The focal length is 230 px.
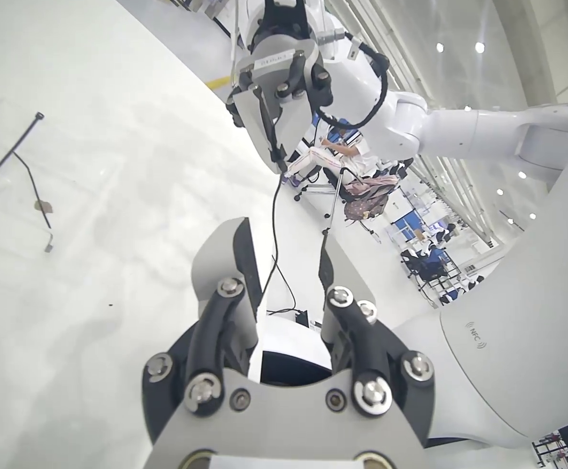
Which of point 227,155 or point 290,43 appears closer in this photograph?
point 290,43

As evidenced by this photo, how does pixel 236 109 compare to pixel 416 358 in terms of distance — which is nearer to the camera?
pixel 416 358

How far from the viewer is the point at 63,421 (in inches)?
4.68

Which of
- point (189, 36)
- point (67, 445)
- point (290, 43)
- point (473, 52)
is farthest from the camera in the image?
point (473, 52)

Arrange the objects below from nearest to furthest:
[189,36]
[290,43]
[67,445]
1. [67,445]
2. [290,43]
3. [189,36]

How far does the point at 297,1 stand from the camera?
18.6 cm

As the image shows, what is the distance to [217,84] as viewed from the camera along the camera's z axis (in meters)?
2.676

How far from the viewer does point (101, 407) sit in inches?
5.33

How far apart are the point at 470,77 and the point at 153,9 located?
522.6cm

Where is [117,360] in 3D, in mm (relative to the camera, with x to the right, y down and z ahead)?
(-119, 90, 157)

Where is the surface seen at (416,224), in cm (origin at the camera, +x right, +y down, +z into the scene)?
(280.6, -21.5, 477.2)

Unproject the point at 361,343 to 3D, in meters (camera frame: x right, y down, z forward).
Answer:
(0.024, 0.034, 0.070)

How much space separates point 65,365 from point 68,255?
3.18 inches

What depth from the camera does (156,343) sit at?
0.600 feet

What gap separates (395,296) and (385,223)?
216.2 centimetres

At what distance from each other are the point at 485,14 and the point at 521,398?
5531mm

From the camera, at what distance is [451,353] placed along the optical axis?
0.984 feet

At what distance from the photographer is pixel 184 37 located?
8.831 ft

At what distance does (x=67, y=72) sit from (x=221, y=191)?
243 millimetres

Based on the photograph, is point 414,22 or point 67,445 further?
point 414,22

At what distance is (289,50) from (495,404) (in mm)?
440

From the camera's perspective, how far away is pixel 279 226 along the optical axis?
1894 mm

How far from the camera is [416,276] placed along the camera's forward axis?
4.417 metres
